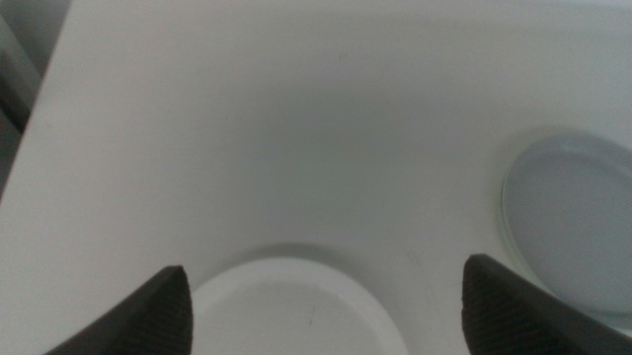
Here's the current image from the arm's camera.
From this vantage point, how far off is the white bowl at (295, 316), in inches? Roughly is fine. Just the number.
14

Give an estimate of the distance between the point at (212, 15) and the white bowl at (295, 316). Use inches. Roughly is fine. Just the number.
14

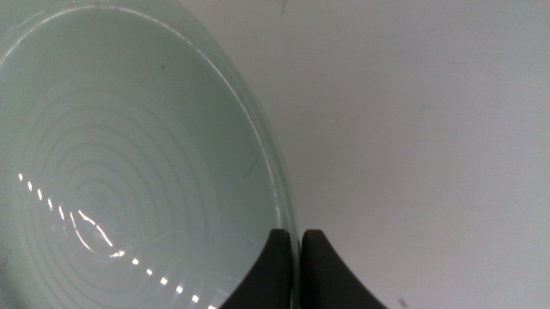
From this vantage point, how far off is the point at (15, 53), in inches? Roughly is fine. Just the number.
8

Give an estimate of the distance between the point at (15, 53) and the point at (339, 60). Use inches. Roughly is fine. Just the number.
6

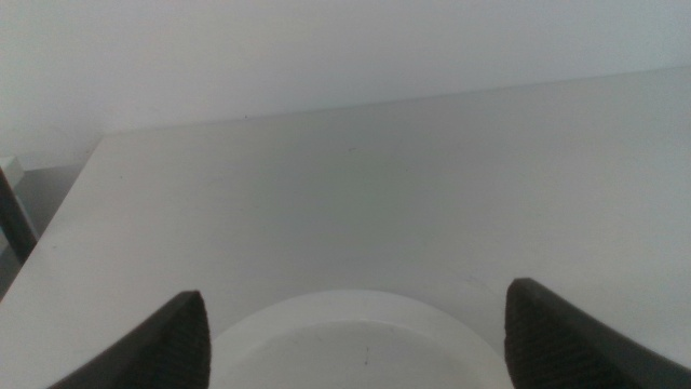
From this vantage point, how far off is the white bowl at (356, 346), in inches? Roughly is fine. Just the number.
12

Give an estimate of the distance between the point at (186, 257) and the white bowl at (356, 346). Use inches. Roughly is fine. Just the number.
7

